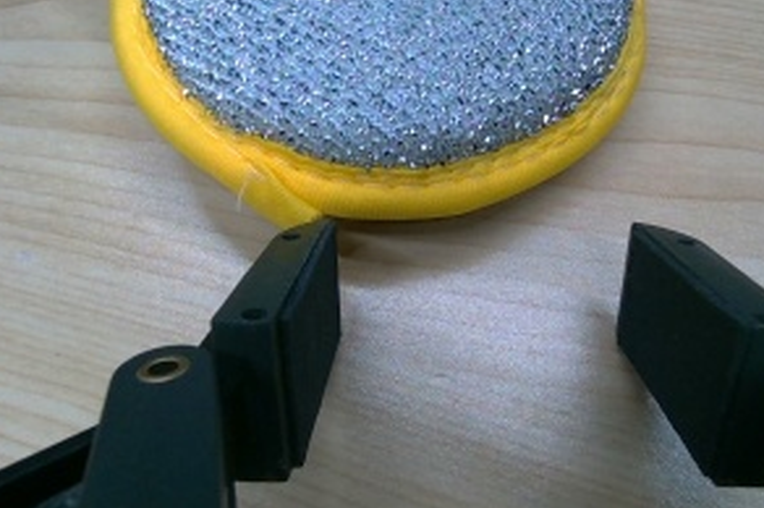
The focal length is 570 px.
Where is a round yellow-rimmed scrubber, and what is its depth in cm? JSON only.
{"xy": [383, 72], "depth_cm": 11.1}
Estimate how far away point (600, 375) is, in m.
0.108
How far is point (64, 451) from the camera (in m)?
0.062
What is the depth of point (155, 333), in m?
0.110
